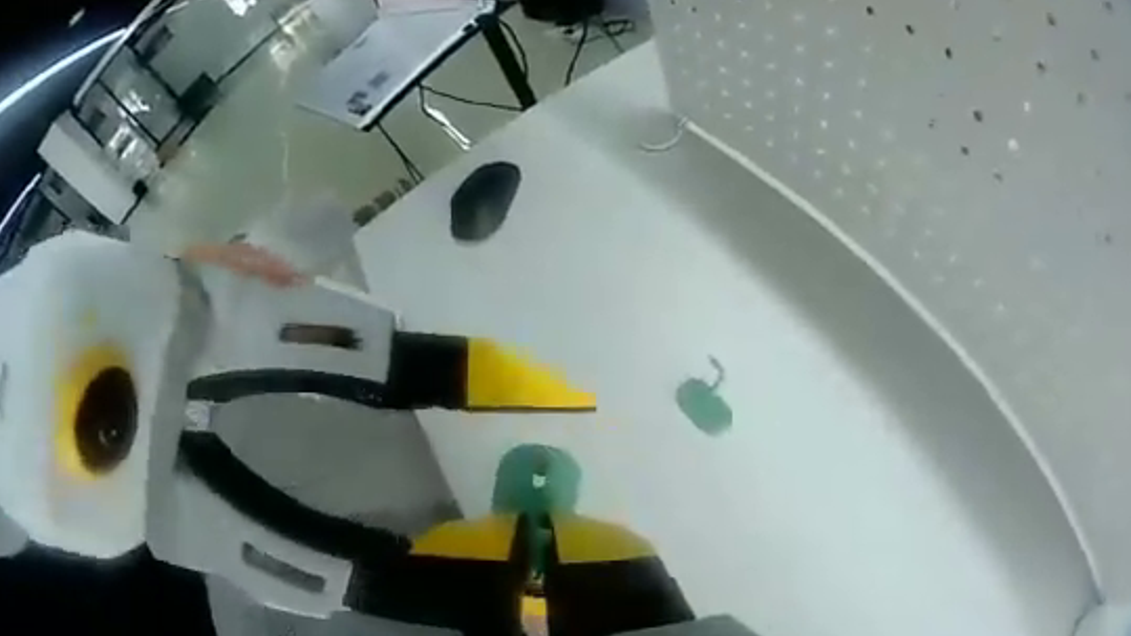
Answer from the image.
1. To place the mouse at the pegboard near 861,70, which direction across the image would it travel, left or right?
right
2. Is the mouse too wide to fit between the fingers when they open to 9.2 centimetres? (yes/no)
no
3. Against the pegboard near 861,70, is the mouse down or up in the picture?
down
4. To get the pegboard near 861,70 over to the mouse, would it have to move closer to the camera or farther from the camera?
farther
